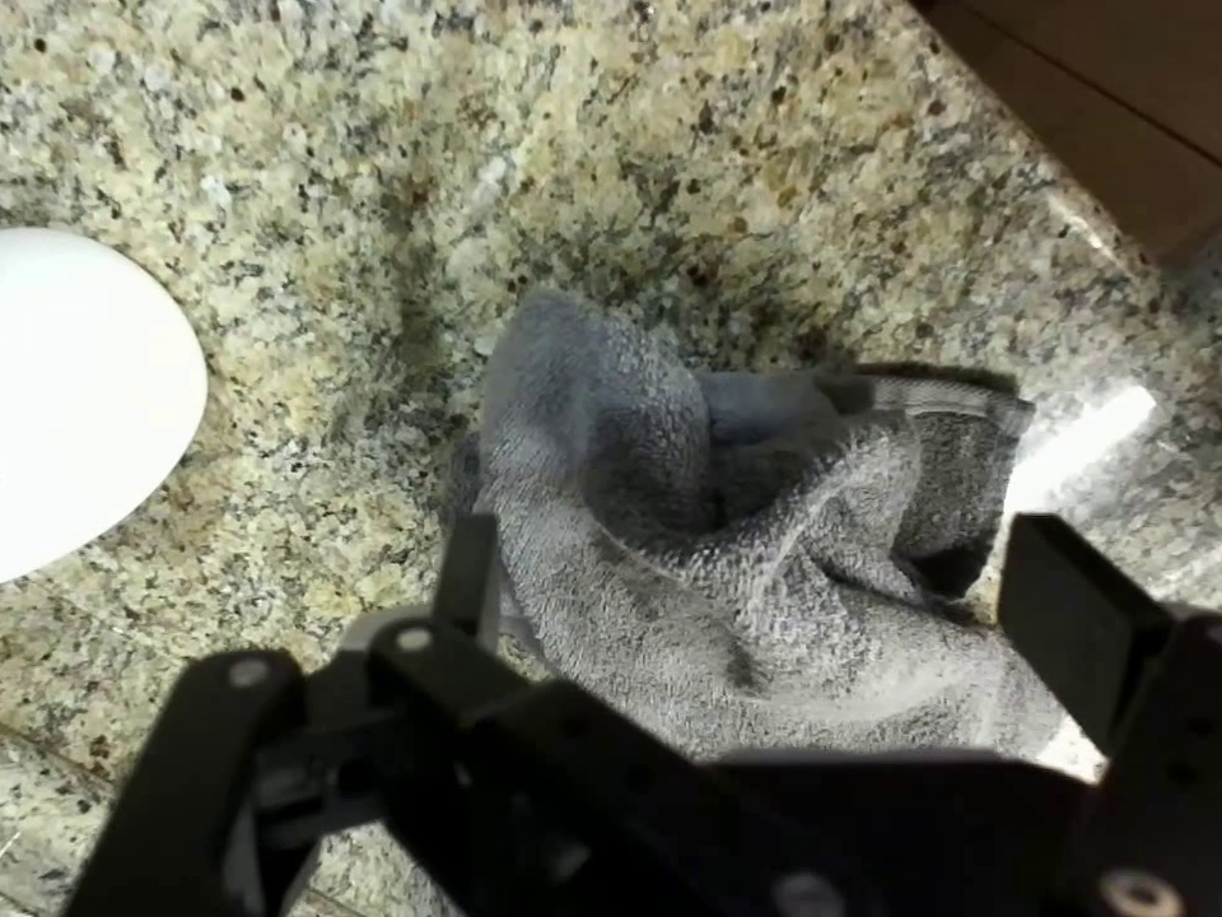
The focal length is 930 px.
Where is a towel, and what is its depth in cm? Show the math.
Location: (639, 597)
Edge pixels: (451, 487), (969, 591)
Apparent span = √((969 − 451)² + (591 − 487)²) = 528 px
Physical span ≈ 22.9 cm
Depth = focal length × physical span / apparent span = 930 × 22.9 / 528 = 40.3 cm
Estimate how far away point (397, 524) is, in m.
0.45
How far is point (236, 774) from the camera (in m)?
0.09
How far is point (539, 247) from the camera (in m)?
0.37
